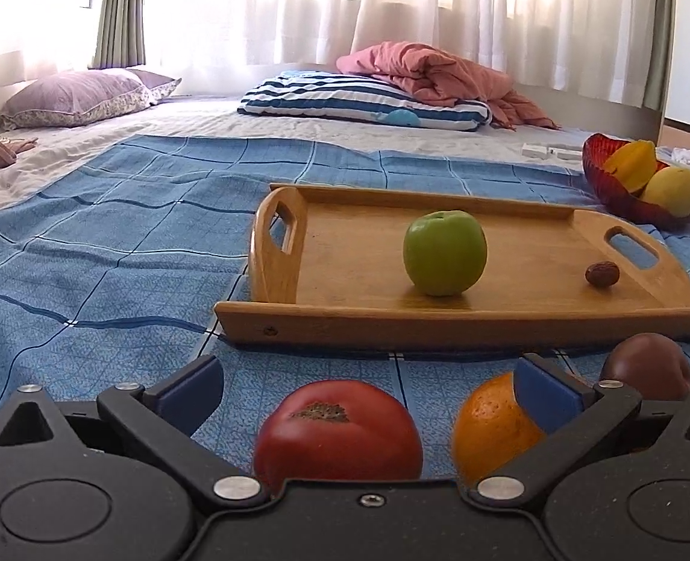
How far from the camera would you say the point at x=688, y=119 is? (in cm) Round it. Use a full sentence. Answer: The point at x=688, y=119 appears at a camera distance of 130 cm.
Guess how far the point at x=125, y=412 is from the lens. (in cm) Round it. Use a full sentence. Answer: The point at x=125, y=412 has a depth from the camera of 8 cm.
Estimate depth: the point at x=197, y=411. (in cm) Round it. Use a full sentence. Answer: The point at x=197, y=411 is at a depth of 12 cm.
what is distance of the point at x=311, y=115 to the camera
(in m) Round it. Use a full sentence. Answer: In camera coordinates, the point at x=311, y=115 has a depth of 1.20 m.
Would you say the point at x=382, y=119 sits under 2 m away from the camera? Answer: Yes
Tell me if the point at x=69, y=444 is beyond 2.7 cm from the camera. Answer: Yes
